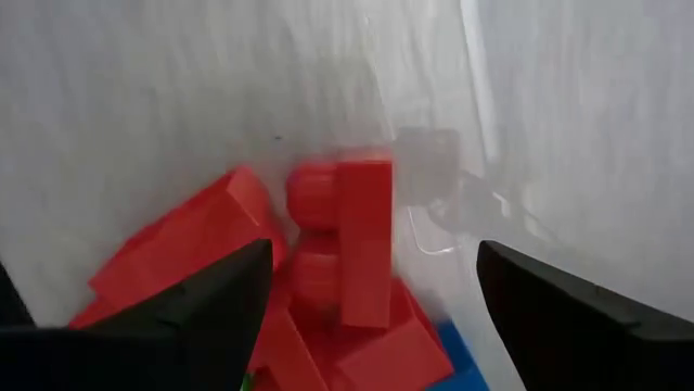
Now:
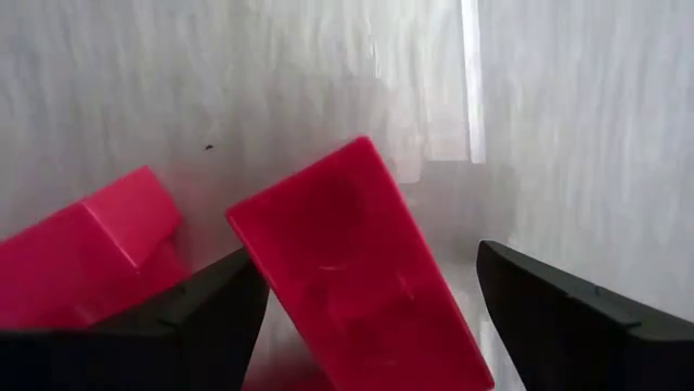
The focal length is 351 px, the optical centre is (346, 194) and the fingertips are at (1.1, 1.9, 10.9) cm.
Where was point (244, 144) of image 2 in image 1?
[303, 134]
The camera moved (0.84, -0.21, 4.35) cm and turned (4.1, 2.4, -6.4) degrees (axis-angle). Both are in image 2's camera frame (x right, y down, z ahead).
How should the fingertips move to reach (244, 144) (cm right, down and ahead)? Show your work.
In image 1: (303, 134)
Lens distortion: small
Without the rotation = (303, 134) rotated by (-4.1, -2.4, 6.4) degrees = (294, 154)
Disparity in x = 294 − 244 = 50 px
Pixels from centre = 294 − 346 = -52 px
Depth = (focal length × move right − pixels from centre × move ahead) ÷ disparity = (351 × 0.84 − (-52) × 4.35) ÷ 50 = (294.84 − (-226.2)) ÷ 50 = 521.04 ÷ 50 = 10.4 cm
Right of the camera = (x − centre x) × depth ÷ focal length = (244 − 346) × 10.4 ÷ 351 = -3.0 cm
Down from the camera = (y − centre y) × depth ÷ focal length = (144 − 194) × 10.4 ÷ 351 = -1.5 cm
Offset = (right, down, depth) − fingertips = (-3.0, -1.5, 10.4) − (1.1, 1.9, 10.9) = (-4.1, -3.4, -0.5) cm
Is that point where the fingertips would close? no
